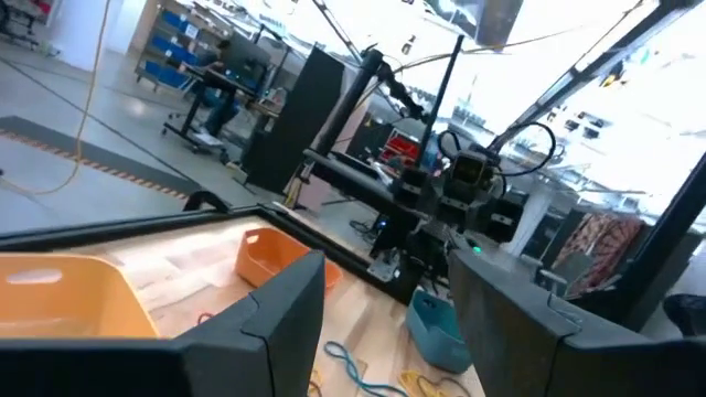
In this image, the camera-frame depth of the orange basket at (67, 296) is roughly 12 inches.
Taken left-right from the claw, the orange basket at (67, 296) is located 10 inches left.
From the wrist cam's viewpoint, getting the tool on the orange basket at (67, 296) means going down.
